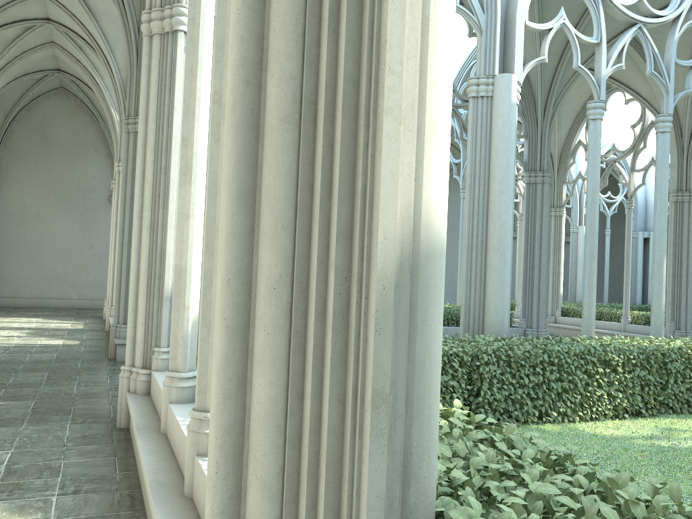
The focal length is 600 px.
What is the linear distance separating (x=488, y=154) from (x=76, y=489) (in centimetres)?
556

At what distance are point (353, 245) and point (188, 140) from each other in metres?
3.29

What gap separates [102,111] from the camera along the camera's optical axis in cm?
2092

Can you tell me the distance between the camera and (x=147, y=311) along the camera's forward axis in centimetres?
574

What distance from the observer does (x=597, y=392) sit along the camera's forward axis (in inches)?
261

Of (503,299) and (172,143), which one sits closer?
(172,143)

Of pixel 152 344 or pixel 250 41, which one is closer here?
pixel 250 41

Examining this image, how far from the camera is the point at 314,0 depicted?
4.98 feet

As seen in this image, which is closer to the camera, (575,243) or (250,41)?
(250,41)

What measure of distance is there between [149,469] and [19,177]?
66.8 feet

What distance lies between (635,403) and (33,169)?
2052cm

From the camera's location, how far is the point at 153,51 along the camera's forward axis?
5835 mm

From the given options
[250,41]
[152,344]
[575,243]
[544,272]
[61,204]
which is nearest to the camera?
[250,41]

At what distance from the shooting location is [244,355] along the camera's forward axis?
1.56m

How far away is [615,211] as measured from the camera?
84.1 ft

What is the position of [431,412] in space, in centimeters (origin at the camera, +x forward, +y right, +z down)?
(169, 24, 43)

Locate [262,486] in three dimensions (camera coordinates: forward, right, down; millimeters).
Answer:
(1489, -207, 563)

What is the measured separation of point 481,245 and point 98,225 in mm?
17900

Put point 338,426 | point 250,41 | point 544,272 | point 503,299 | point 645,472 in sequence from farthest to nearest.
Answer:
point 544,272
point 503,299
point 645,472
point 250,41
point 338,426

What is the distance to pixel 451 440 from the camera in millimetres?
2577

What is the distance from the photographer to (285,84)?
151 centimetres

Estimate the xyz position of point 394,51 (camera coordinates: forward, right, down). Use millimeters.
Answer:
(1410, 114, -489)

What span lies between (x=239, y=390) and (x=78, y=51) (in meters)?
17.2
